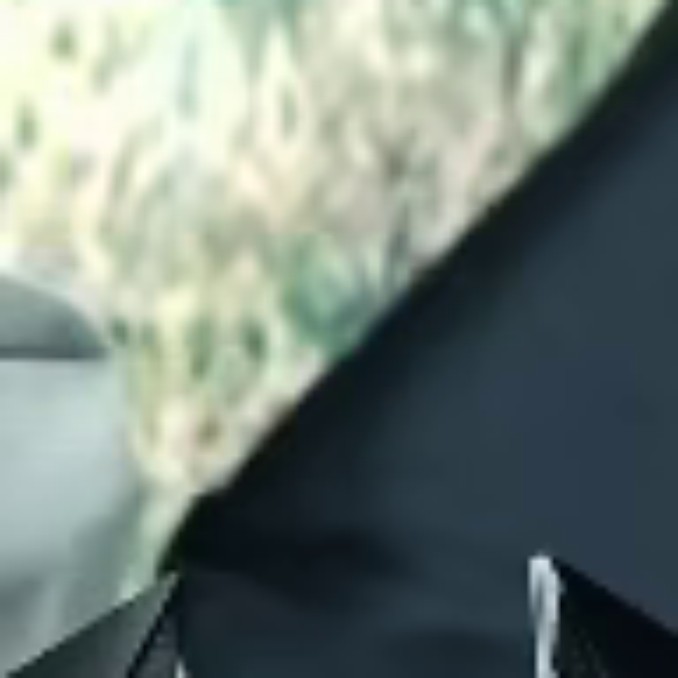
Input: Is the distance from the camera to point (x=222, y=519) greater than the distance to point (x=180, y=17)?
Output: Yes
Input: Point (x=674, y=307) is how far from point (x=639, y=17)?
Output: Approximately 4.2 cm
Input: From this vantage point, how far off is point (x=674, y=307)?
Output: Approximately 22.4 cm
